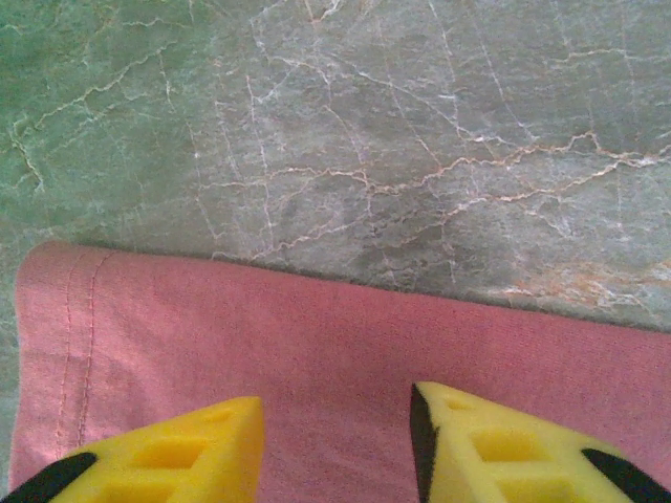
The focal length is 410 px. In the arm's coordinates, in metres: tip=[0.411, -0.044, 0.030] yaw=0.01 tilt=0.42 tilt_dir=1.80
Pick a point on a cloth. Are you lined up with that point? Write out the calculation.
Cloth: pixel (136, 341)
Spot straight below the gripper: (342, 378)
Gap right in the image ≈ -0.057 m
Gap up in the image ≈ 0.011 m
Image right, in the arm's axes = (cos(yaw), sin(yaw)) = (cos(0.01), sin(0.01)) = (1.000, 0.010)
Image up, in the arm's axes = (-sin(yaw), cos(yaw)) = (-0.010, 1.000)
Move = gap right × image right + gap up × image up = -0.057 × (1.000, 0.010) + 0.011 × (-0.010, 1.000) = (-0.057, 0.010) m
Target = tip + move = (0.411, -0.044) + (-0.057, 0.010) = (0.354, -0.034) m
Length of the move = √((-0.057)² + 0.010²) = 0.058 m
Lined up (within 0.02 m)? 0.058 ≥ 0.02, so no
